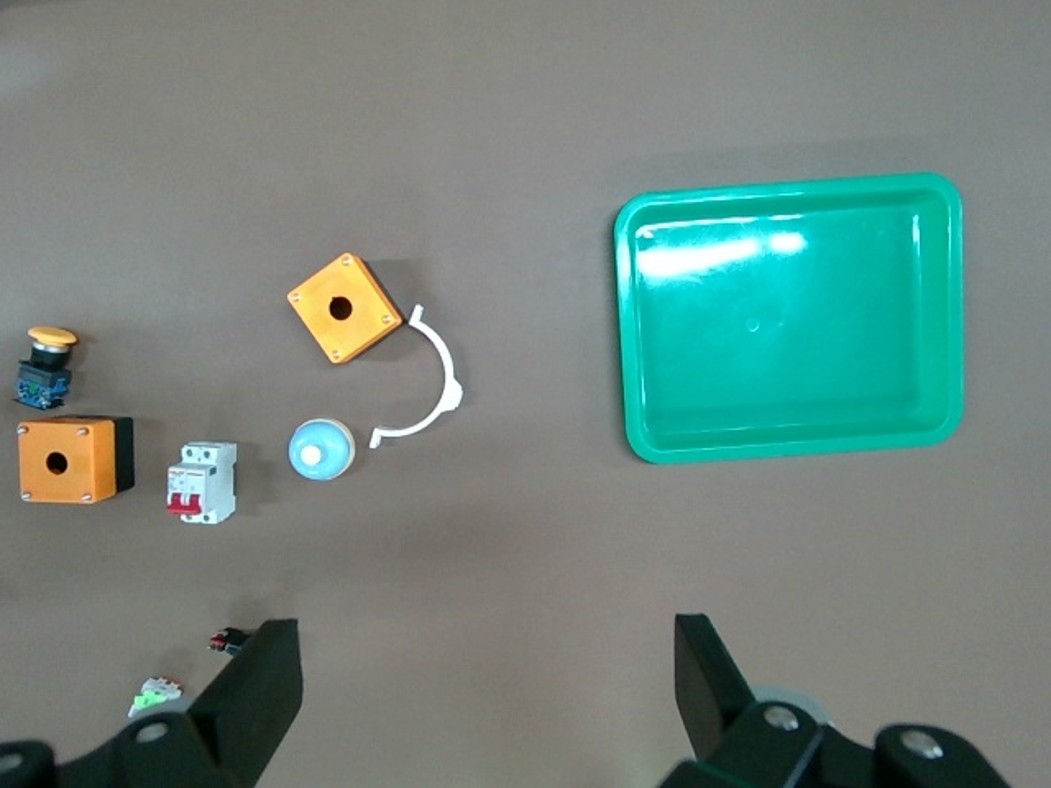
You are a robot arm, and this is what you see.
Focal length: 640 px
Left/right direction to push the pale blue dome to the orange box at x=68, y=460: left.
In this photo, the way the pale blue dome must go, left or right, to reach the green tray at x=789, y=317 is right.
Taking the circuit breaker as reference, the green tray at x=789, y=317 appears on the right side in the photo.
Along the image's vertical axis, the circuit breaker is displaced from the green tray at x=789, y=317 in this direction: down.
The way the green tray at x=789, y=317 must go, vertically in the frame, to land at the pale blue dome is down.
